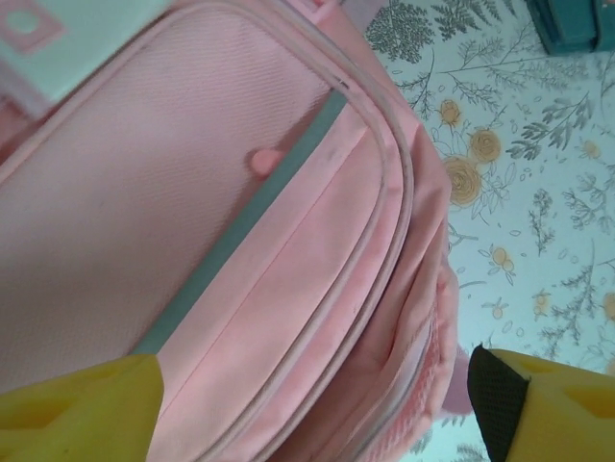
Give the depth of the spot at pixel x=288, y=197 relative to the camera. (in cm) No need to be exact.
19 centimetres
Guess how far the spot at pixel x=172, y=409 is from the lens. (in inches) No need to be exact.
6 inches
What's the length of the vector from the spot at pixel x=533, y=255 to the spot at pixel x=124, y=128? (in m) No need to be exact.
0.29 metres
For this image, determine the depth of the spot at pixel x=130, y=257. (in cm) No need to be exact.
17 centimetres
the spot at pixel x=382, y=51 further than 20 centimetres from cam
Yes
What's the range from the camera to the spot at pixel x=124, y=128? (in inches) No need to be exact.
7 inches
